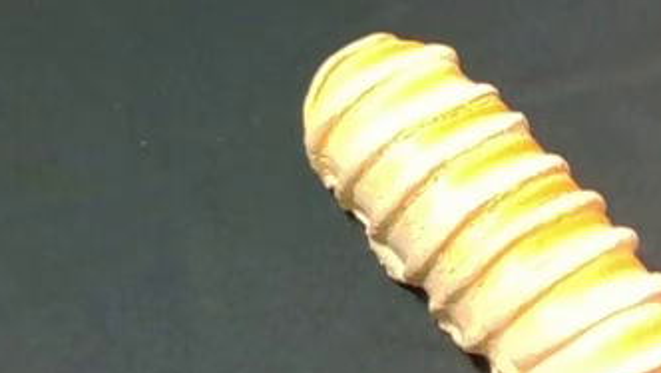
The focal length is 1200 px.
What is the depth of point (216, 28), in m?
0.444
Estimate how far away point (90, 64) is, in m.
0.435
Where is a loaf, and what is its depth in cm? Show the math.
Position in the image: (500, 226)
Endpoints: (427, 291), (565, 162)
Size in pixels = √((565 - 427)² + (291 - 162)²) = 189 px
True size ≈ 5.9 cm
Distance from the camera = focal length · true size / size in pixels = 1200 · 5.9 / 189 = 37.5 cm
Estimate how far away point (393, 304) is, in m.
0.387
